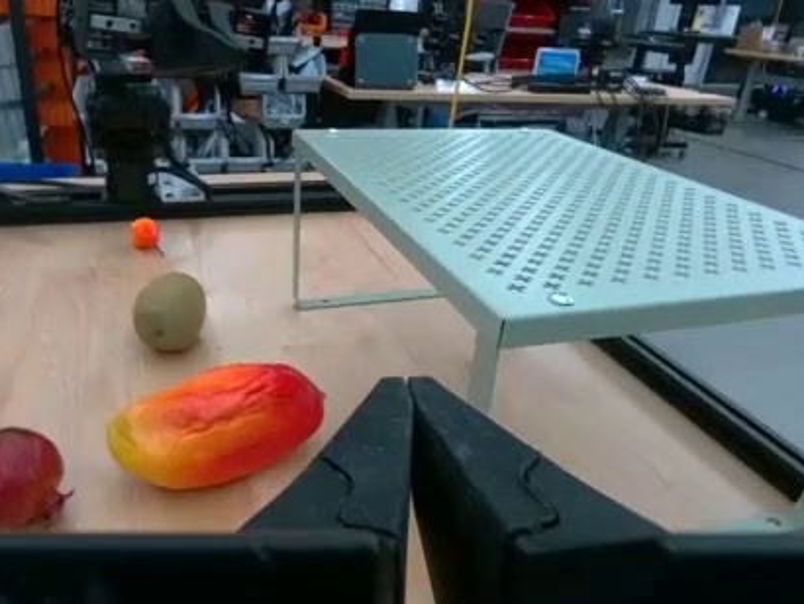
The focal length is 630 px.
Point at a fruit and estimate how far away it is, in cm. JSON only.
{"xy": [197, 436], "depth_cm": 33.5}
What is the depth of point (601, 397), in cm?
45.9
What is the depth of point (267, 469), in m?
0.369
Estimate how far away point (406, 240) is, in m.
0.296
